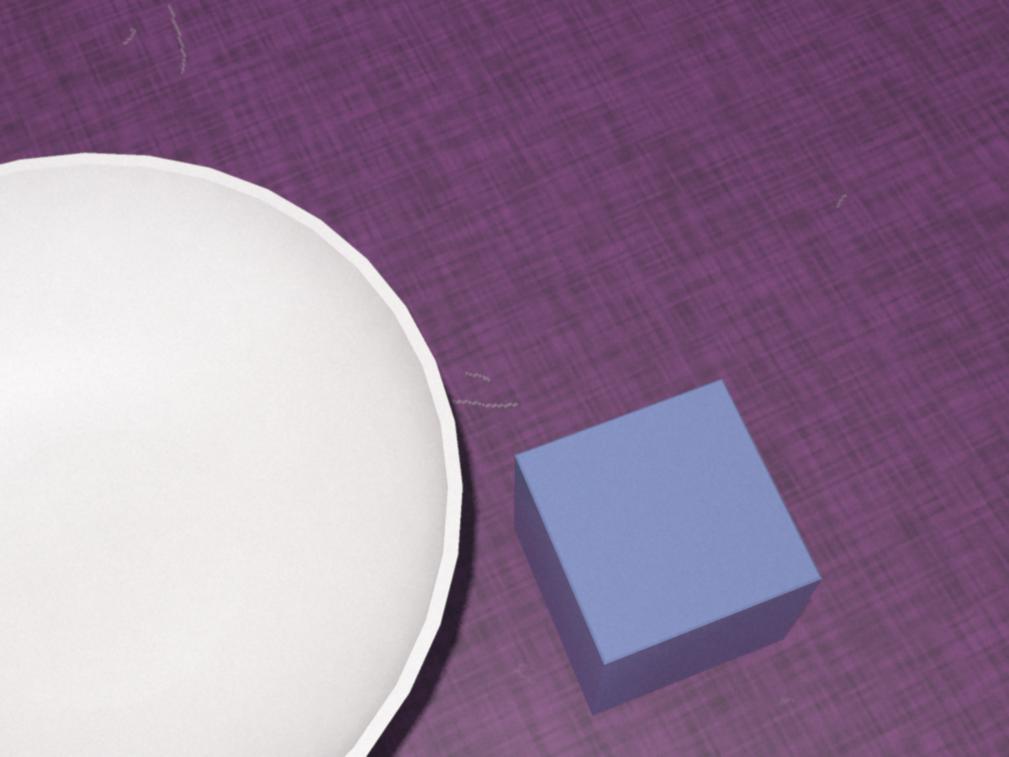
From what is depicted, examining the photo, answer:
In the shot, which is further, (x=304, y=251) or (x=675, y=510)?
(x=304, y=251)

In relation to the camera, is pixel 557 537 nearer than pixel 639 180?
Yes

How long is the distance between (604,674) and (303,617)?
0.078 meters

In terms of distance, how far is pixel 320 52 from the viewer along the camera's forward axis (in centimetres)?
42.8

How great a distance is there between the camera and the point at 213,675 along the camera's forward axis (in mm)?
349

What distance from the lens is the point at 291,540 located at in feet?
1.187

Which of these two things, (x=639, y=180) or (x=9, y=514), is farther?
(x=639, y=180)

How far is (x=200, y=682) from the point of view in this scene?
0.348m

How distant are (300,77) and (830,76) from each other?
0.488 feet

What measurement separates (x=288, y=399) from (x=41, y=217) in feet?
0.244

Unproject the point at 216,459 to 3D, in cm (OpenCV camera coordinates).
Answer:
(-7.1, 2.0, 37.1)

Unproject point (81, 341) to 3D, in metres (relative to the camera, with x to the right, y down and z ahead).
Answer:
(-0.106, -0.009, 0.379)

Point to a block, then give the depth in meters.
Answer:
(660, 545), 0.315 meters

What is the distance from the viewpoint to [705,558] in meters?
0.314

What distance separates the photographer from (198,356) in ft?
1.238

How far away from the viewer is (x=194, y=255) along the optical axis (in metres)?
0.371

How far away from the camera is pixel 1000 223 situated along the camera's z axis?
1.324ft

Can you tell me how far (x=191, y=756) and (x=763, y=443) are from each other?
0.156 m
